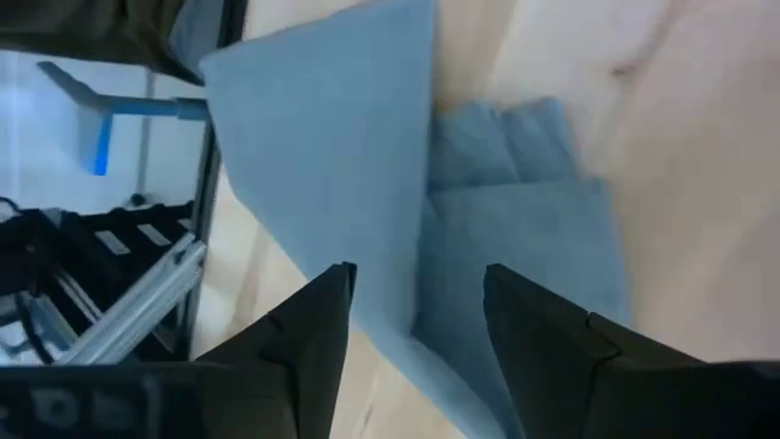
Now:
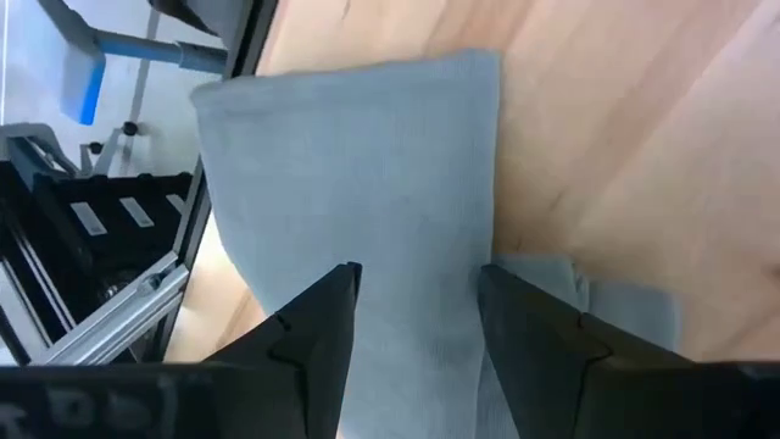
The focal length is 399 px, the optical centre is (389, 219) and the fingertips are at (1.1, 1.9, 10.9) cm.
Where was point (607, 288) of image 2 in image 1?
[517, 116]
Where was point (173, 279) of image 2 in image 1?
[192, 254]
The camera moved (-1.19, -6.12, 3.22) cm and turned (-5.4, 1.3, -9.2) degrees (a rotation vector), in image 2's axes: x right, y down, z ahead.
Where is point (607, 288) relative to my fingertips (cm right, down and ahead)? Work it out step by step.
Same point in image 1: (517, 116)
Lens distortion: small
With the camera's turn undone = (517, 116) rotated by (5.4, -1.3, 9.2) degrees = (528, 98)
Disparity in y = 98 - 288 = -190 px
Pixels from centre = 98 - 219 = -121 px
Depth = (focal length × move down - pixels from centre × move ahead) / disparity = (399 × (-6.12) - (-121) × 3.22) / (-190) = (-2441.88 - (-389.62)) / (-190) = -2052.26 / (-190) = 10.8 cm
Right of the camera = (x - centre x) × depth / focal length = (607 - 389) × 10.8 / 399 = 5.9 cm
Down from the camera = (y - centre y) × depth / focal length = (288 - 219) × 10.8 / 399 = 1.9 cm
Offset = (right, down, depth) - fingertips = (5.9, 1.9, 10.8) - (1.1, 1.9, 10.9) = (4.8, 0.0, -0.1) cm
Between the fingers? maybe
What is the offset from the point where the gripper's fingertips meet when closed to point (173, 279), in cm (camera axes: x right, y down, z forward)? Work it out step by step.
Same point in image 1: (192, 254)
Lens distortion: small
With the camera's turn undone = (192, 254) rotated by (5.4, -1.3, 9.2) degrees = (181, 184)
Disparity in y = 184 - 279 = -95 px
Pixels from centre = 184 - 219 = -35 px
Depth = (focal length × move down - pixels from centre × move ahead) / disparity = (399 × (-6.12) - (-35) × 3.22) / (-95) = (-2441.88 - (-112.7)) / (-95) = -2329.18 / (-95) = 24.5 cm
Right of the camera = (x - centre x) × depth / focal length = (173 - 389) × 24.5 / 399 = -13.3 cm
Down from the camera = (y - centre y) × depth / focal length = (279 - 219) × 24.5 / 399 = 3.7 cm
Offset = (right, down, depth) - fingertips = (-13.3, 3.7, 24.5) - (1.1, 1.9, 10.9) = (-14.4, 1.8, 13.6) cm
Between the fingers? no
